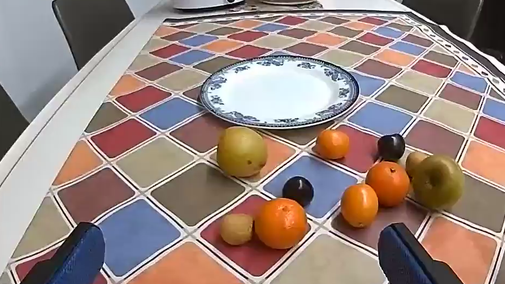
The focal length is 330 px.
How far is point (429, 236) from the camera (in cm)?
23.6
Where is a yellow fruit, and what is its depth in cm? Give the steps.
Pixel: (243, 152)
Endpoints: (217, 151), (267, 151)
Size in pixels = 267 - 217 = 50 px
Real size ~ 4.6 cm
Depth = focal length * real size / size in pixels = 330 * 4.6 / 50 = 30.4 cm
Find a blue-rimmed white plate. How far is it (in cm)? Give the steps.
Pixel: (285, 91)
Endpoints: (200, 91), (358, 91)
Size in pixels = 358 - 200 = 158 px
Real size ~ 21.7 cm
Depth = focal length * real size / size in pixels = 330 * 21.7 / 158 = 45.3 cm
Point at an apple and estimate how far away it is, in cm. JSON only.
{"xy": [439, 179], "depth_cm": 24.2}
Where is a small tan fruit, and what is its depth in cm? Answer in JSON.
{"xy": [237, 226], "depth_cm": 24.5}
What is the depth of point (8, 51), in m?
0.948
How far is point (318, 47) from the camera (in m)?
0.615
